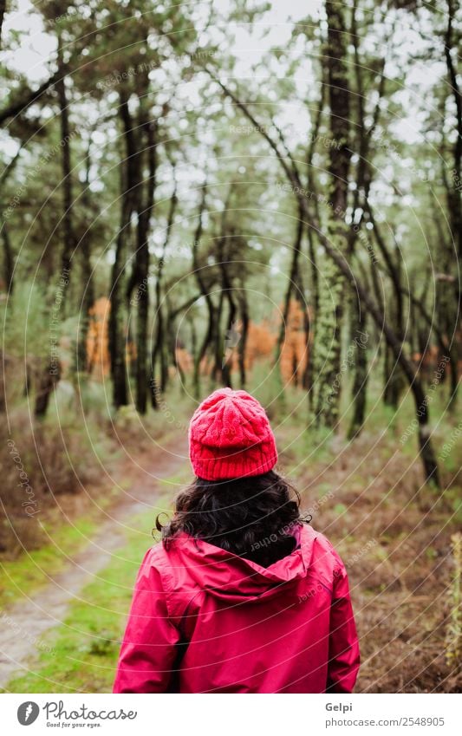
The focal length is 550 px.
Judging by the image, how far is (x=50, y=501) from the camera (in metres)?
6.63

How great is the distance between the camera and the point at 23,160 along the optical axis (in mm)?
13062

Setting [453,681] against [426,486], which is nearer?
[453,681]

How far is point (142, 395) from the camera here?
12922mm

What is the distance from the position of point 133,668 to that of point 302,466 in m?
6.83

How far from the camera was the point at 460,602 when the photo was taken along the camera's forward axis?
12.4 feet

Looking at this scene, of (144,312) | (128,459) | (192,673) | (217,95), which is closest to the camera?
(192,673)

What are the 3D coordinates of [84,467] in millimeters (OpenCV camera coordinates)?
(-2096, 1426, 7832)

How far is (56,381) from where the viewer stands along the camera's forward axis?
30.2 ft

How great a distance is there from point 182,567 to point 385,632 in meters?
2.92

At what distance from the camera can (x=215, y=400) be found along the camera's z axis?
6.84 ft

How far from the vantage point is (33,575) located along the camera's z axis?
4.98 metres

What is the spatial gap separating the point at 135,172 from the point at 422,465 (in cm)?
856

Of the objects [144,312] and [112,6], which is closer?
[112,6]

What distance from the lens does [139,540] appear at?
627 cm

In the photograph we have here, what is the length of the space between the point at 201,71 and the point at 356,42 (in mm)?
2150

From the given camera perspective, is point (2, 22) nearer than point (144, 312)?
Yes

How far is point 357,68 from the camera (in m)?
8.39

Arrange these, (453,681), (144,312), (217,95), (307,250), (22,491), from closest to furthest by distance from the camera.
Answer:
(453,681) → (22,491) → (217,95) → (144,312) → (307,250)

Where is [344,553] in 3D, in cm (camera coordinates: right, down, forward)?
(119, 195, 575)

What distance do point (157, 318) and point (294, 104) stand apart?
430 inches

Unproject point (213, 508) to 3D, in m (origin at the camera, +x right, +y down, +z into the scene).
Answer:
(-0.06, 0.53, 2.05)

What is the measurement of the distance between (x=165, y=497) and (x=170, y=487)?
2.40 ft
